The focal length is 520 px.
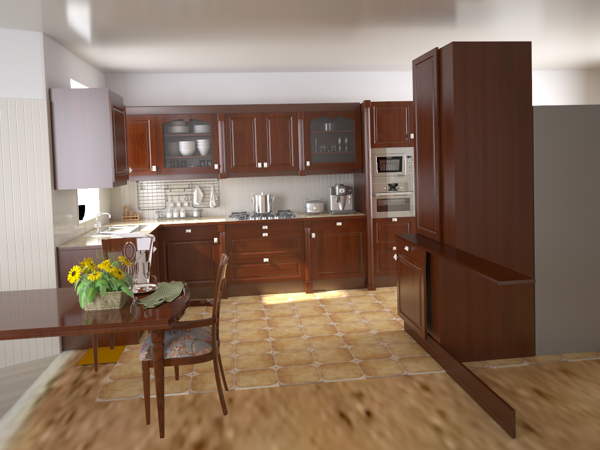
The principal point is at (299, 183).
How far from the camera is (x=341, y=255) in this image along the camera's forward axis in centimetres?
558

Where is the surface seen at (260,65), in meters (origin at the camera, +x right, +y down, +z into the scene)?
(-0.42, -1.26, 5.51)

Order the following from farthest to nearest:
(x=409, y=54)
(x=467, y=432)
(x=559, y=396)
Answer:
(x=409, y=54)
(x=559, y=396)
(x=467, y=432)

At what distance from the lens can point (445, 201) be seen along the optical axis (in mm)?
3670

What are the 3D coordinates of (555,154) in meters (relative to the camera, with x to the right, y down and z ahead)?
(1.77, -0.20, 3.59)

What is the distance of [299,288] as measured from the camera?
557 cm

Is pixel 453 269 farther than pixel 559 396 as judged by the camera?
Yes

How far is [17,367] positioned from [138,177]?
220 cm

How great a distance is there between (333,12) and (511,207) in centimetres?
182

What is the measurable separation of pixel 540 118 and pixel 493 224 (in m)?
0.80

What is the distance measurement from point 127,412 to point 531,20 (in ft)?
12.8

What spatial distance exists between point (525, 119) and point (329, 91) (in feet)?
9.42

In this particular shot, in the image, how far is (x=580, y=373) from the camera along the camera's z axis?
3.36 metres

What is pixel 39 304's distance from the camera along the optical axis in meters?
2.56

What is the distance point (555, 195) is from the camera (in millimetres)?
3605

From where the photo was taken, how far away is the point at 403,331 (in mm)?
4227

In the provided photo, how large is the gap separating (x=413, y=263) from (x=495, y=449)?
4.83 feet

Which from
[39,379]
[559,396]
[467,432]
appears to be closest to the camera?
[467,432]

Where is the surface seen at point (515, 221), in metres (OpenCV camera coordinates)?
(1.49, 0.26, 3.57)

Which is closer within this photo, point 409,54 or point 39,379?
point 39,379

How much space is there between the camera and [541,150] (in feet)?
11.7

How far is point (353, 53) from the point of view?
5.04 m

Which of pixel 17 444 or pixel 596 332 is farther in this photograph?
pixel 596 332
